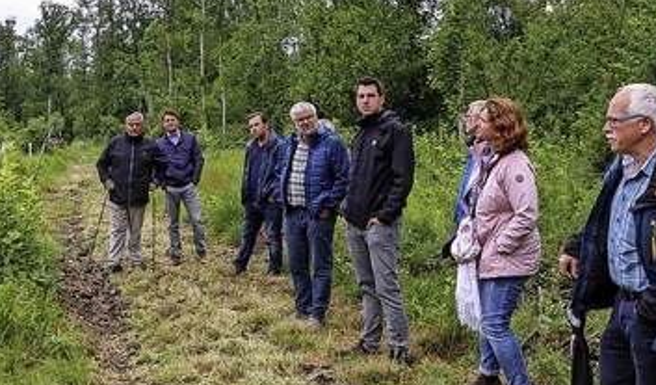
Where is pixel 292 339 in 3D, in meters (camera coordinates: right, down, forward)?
(-0.31, 1.25, 5.51)

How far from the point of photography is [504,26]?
18.9 meters

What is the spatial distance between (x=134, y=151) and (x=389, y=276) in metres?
4.43

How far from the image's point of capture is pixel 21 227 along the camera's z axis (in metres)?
6.37

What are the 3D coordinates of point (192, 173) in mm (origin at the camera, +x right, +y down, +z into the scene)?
(-1866, -256, 8724)

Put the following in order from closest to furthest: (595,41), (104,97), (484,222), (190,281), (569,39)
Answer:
(484,222)
(190,281)
(595,41)
(569,39)
(104,97)

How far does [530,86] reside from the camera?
14424 millimetres

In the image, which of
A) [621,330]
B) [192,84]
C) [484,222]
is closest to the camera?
[621,330]

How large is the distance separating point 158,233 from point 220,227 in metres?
1.06

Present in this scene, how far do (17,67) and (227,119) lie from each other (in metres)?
35.0

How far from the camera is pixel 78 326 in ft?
18.4

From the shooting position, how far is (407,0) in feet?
66.0

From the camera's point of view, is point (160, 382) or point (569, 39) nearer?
point (160, 382)

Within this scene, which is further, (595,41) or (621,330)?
(595,41)

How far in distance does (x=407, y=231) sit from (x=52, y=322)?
418 centimetres

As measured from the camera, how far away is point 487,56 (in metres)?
13.9

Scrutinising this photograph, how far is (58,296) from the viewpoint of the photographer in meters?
6.35

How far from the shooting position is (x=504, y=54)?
13996 millimetres

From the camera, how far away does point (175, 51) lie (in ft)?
95.0

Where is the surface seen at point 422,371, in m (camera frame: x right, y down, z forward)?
(0.68, 1.31, 4.88)

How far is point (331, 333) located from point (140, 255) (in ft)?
12.1

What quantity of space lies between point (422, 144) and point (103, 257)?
759 centimetres

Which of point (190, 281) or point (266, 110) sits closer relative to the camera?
point (190, 281)
